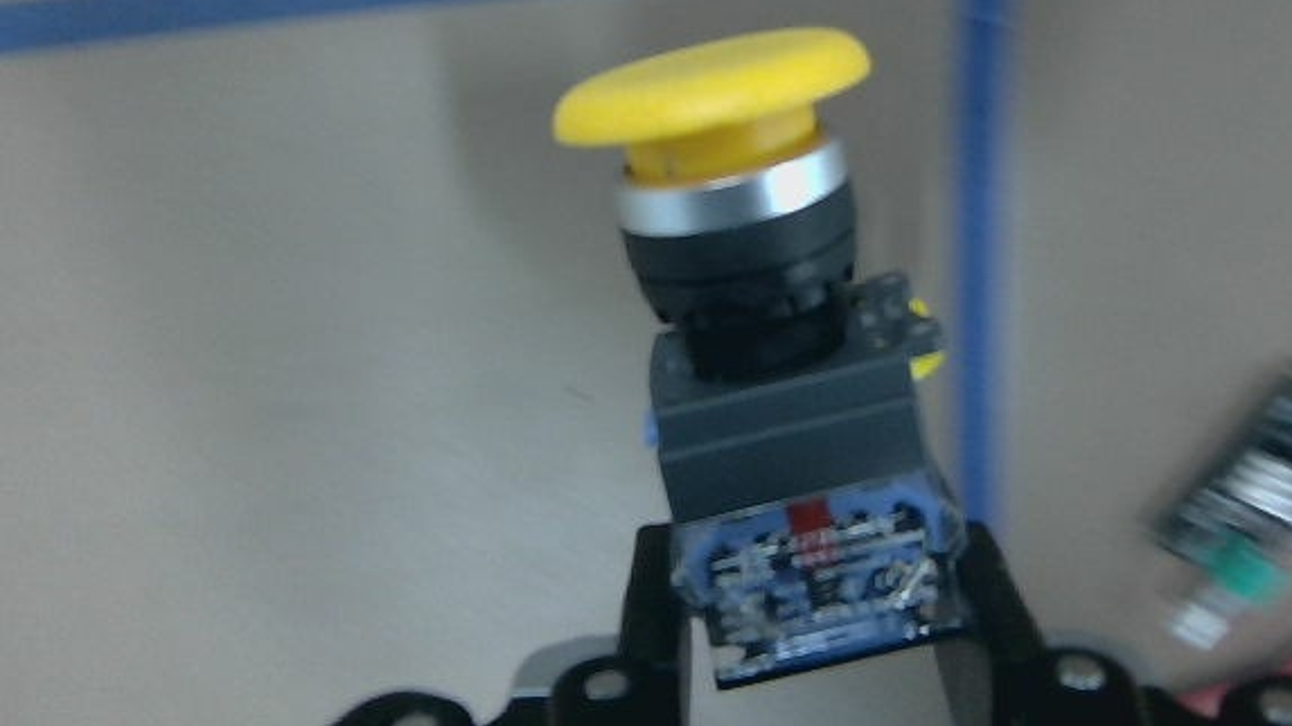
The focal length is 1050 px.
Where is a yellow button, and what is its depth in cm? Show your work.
Location: (711, 91)
Edge pixels: (565, 144), (864, 74)
Apparent size = √((864 − 565)² + (144 − 74)²) = 307 px
Physical size ≈ 4.2 cm
Depth = focal length × physical size / apparent size = 1050 × 4.2 / 307 = 14.4 cm
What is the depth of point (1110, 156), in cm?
24.0
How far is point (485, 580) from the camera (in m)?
0.266
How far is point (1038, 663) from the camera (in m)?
0.115
